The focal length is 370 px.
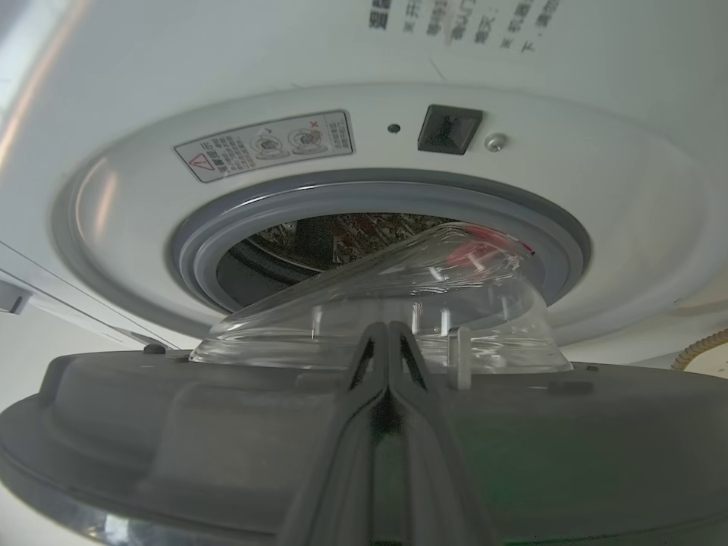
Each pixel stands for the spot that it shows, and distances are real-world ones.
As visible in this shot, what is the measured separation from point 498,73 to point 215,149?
0.120m

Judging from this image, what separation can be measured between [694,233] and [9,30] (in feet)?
1.019

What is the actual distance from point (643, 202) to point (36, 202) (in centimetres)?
29.9

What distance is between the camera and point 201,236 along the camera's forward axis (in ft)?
0.777

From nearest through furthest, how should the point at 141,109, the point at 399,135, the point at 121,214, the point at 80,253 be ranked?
the point at 141,109, the point at 399,135, the point at 121,214, the point at 80,253

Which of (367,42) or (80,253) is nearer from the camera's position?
(367,42)

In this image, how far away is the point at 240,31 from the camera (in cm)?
9.3

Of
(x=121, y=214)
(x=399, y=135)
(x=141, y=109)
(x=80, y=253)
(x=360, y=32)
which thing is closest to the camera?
(x=360, y=32)

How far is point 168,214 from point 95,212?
0.037m

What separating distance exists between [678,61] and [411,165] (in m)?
0.101

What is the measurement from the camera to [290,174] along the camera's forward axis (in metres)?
0.183

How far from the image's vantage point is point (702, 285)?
263mm

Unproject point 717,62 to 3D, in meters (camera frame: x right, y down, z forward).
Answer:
(0.094, -0.056, 0.092)

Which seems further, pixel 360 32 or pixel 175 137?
pixel 175 137

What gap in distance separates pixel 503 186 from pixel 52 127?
0.186 meters

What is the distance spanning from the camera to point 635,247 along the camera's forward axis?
237 mm

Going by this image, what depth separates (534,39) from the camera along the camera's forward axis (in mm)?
91

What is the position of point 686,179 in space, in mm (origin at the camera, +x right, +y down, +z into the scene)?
(146, -43, 162)

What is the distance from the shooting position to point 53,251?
8.74 inches

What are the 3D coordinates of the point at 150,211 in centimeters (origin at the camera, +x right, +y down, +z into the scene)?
(-12.0, -3.5, 21.2)

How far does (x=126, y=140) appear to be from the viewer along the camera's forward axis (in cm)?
13.8

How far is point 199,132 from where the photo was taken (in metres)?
0.152
